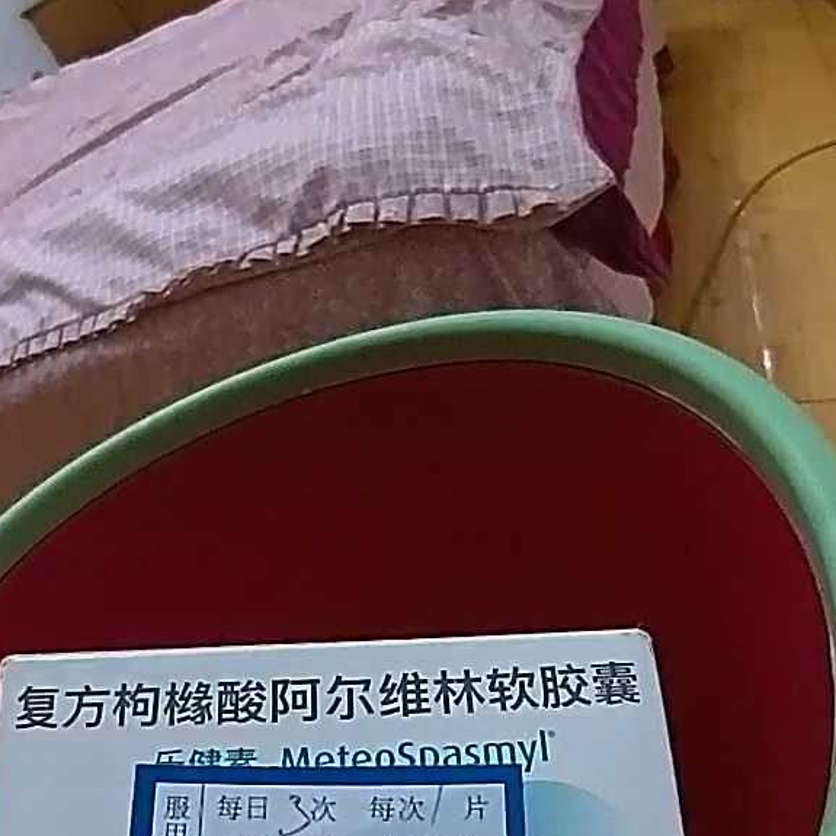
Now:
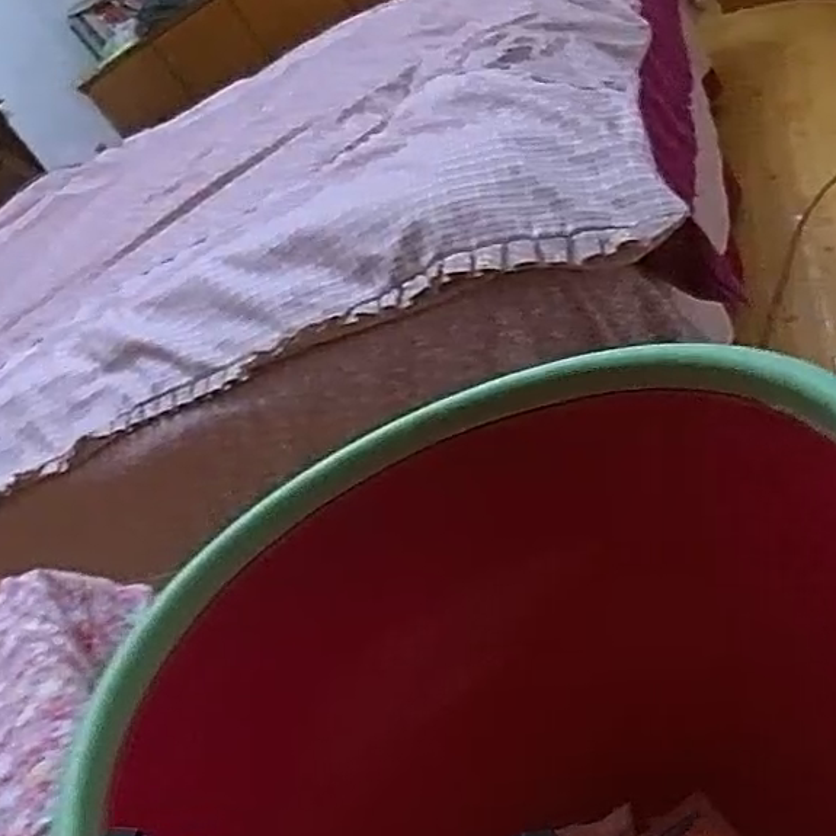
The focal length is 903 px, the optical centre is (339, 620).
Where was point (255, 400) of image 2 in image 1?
[140, 343]
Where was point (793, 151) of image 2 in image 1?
[739, 137]
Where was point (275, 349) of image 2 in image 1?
[164, 291]
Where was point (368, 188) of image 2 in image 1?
[279, 129]
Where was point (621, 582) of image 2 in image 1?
[476, 576]
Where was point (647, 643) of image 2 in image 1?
hidden
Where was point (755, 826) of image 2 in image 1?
out of view
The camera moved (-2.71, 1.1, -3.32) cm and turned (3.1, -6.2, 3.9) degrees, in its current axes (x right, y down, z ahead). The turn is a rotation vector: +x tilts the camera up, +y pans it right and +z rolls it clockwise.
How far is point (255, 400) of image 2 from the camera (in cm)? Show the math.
Same point in image 1: (140, 343)
Lens distortion: too large to triangulate
Depth ≈ 78.0 cm
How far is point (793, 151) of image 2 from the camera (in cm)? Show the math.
Same point in image 1: (739, 137)
Lens distortion: too large to triangulate
Depth ≈ 140.1 cm
